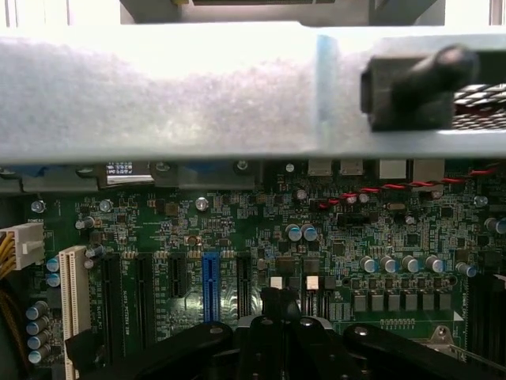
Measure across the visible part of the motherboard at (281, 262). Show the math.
Physical span: about 29.2 cm
Edge pixels: (31, 282), (493, 246)
Apparent span = sqrt((493 - 31)^2 + (282 - 246)^2) = 463 px
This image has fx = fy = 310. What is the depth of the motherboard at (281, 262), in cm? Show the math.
Depth = focal length * physical span / apparent span = 310 * 29.2 / 463 = 19.6 cm
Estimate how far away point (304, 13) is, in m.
0.197
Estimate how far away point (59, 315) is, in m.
0.195
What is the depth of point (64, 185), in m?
0.081
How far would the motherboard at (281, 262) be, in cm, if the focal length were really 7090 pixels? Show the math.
Depth = focal length * physical span / apparent span = 7090 * 29.2 / 463 = 447.1 cm
